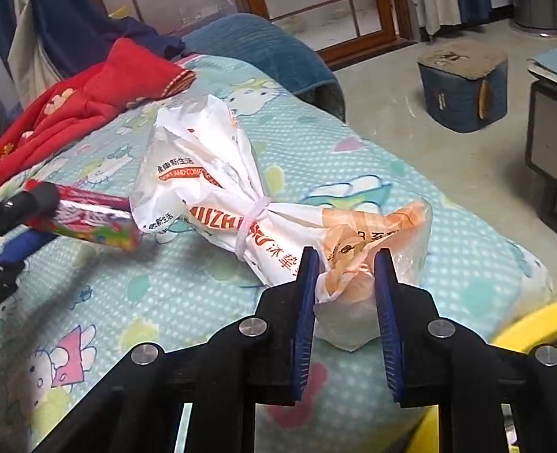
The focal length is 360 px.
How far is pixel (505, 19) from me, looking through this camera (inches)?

About 66 inches from the camera.

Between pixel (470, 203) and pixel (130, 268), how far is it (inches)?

About 36 inches, straight-line.

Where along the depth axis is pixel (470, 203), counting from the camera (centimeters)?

About 89 centimeters.

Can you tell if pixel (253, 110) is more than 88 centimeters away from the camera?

no

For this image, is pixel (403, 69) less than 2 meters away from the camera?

yes

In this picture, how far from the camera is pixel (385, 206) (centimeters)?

22 centimeters, roughly.

